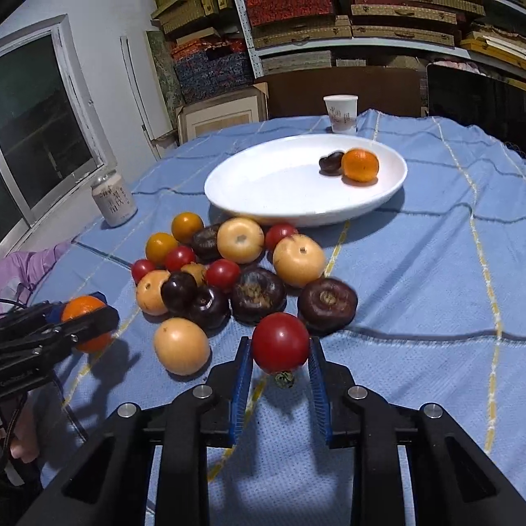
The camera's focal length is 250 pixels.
**Question:** Along the camera's depth axis, is the small red tomato at (280, 338) farther or closer than the white oval plate at (271, 182)?
**Answer:** closer

**Question:** Considering the gripper fingers open to 0.05 metres, is the small red tomato at (280, 338) too wide to fit between them?
**Answer:** no

**Question:** The white oval plate at (271, 182) is staying where it is; to get the dark fruit at (257, 292) there, must it go farther from the camera or closer to it?
**Answer:** farther

**Question:** In the displayed image, does the dark fruit at (257, 292) lie down or up relative to the white oval plate at (271, 182)?
**Answer:** down

